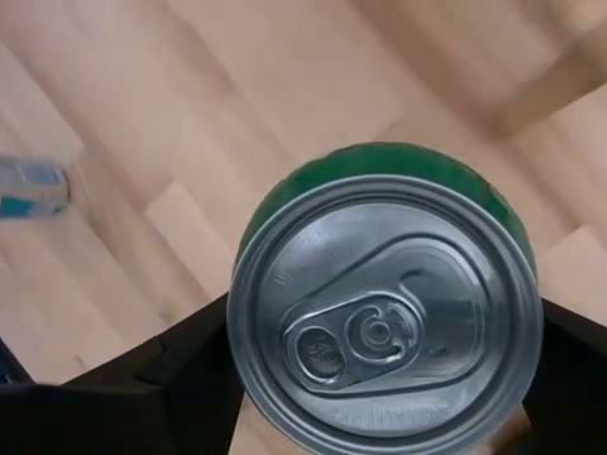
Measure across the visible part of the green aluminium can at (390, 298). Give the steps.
Real size ≈ 6.0 cm
Endpoints: (229, 298), (539, 298)
Apparent size = 539 − 229 = 310 px
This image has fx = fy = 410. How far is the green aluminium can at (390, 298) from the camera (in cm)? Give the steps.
Depth = focal length × real size / apparent size = 410 × 6.0 / 310 = 7.9 cm
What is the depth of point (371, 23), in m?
0.316
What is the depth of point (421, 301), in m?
0.081
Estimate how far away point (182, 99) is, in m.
0.345
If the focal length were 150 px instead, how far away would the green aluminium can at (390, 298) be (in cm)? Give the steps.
Depth = focal length × real size / apparent size = 150 × 6.0 / 310 = 2.9 cm
